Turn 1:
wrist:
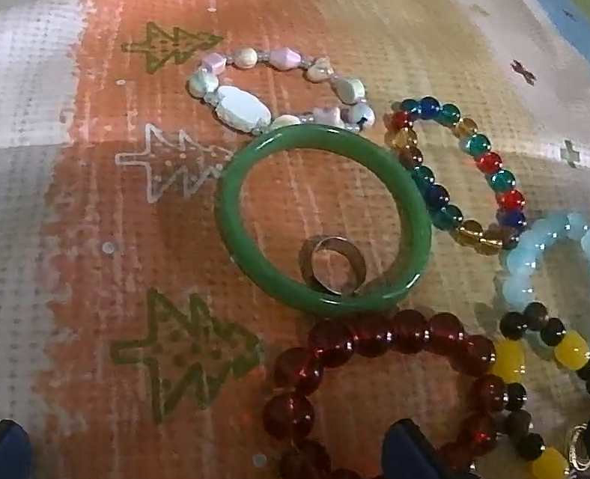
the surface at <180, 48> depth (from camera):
180 mm
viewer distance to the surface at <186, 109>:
164 mm
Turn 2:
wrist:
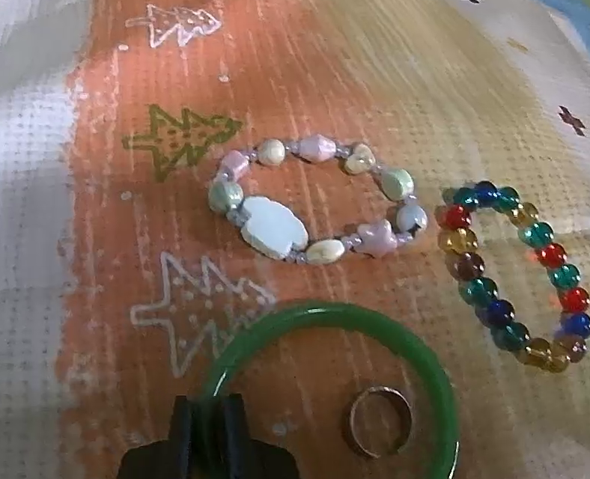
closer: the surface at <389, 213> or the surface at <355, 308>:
The surface at <355, 308>
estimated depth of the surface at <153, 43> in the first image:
179 mm
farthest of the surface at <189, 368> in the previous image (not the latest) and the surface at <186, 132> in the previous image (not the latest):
The surface at <186, 132> in the previous image (not the latest)
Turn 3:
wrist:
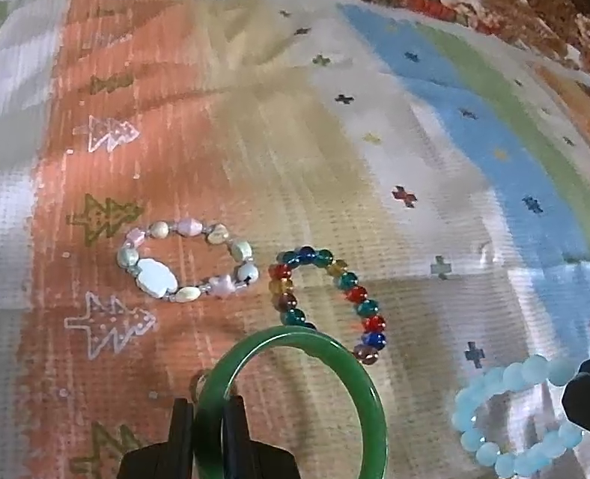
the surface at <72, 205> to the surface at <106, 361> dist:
97 mm
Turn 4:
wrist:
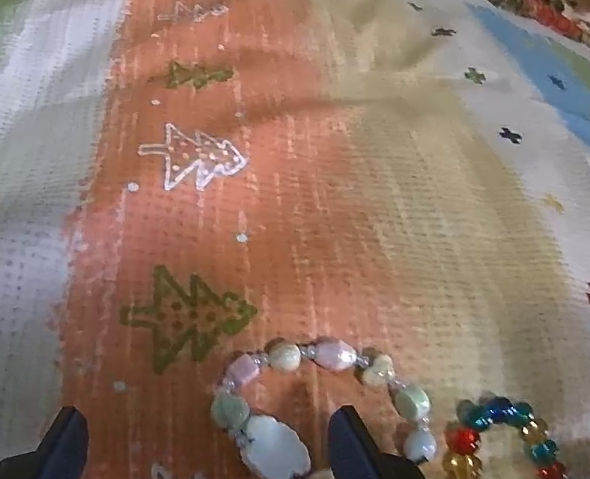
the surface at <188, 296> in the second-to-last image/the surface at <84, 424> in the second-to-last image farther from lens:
The surface at <188, 296> in the second-to-last image
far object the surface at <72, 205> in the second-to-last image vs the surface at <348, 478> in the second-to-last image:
The surface at <72, 205> in the second-to-last image
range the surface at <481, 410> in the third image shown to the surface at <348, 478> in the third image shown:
87 mm
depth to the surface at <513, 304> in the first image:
155 mm
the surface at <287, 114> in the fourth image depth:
214 mm
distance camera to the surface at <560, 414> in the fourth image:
149 mm
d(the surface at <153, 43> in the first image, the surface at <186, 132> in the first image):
55 mm
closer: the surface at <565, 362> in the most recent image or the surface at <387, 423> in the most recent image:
The surface at <387, 423> in the most recent image
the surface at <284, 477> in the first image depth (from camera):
107 mm
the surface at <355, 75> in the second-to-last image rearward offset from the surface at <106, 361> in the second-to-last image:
219 mm
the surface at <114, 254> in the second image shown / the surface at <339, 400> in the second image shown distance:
78 mm
